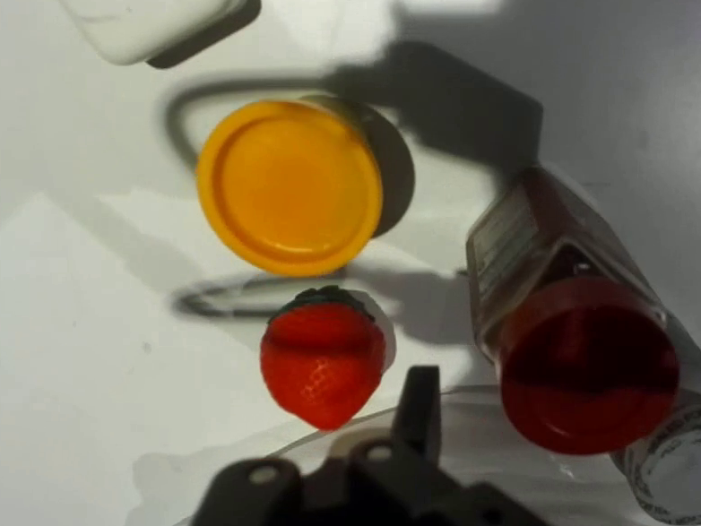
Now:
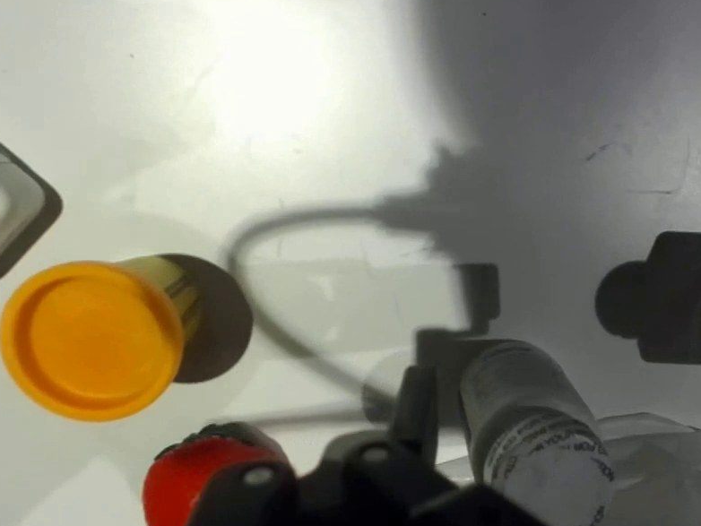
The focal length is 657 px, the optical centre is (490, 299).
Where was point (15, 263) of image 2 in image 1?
[188, 58]
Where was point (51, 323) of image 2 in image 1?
[252, 156]
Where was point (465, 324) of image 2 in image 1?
hidden
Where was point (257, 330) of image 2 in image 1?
[413, 209]
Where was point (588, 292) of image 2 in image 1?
out of view
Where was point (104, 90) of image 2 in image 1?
out of view
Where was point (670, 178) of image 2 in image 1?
out of view
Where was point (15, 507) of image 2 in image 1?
[111, 303]
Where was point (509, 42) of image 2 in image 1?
out of view
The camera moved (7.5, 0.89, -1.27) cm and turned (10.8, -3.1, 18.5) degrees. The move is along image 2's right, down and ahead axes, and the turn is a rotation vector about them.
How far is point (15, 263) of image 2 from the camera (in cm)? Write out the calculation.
In image 1: (188, 58)
Lens distortion: small
Without the rotation = (188, 58) rotated by (-10.8, 3.1, -18.5) degrees = (202, 287)
Disparity in x = 202 - 15 = 187 px
Pixels from centre = 202 - 490 = -288 px
Depth = (focal length × move right - pixels from centre × move ahead) / disparity = (657 × 7.5 - (-288) × (-1.27)) / 187 = (4927.5 - 365.76) / 187 = 4561.74 / 187 = 24.4 cm
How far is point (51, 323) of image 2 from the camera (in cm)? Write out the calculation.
In image 1: (252, 156)
Lens distortion: small
Without the rotation = (252, 156) rotated by (-10.8, 3.1, -18.5) degrees = (281, 356)
Disparity in x = 281 - 51 = 230 px
Pixels from centre = 281 - 490 = -209 px
Depth = (focal length × move right - pixels from centre × move ahead) / disparity = (657 × 7.5 - (-209) × (-1.27)) / 230 = (4927.5 - 265.43) / 230 = 4662.07 / 230 = 20.3 cm
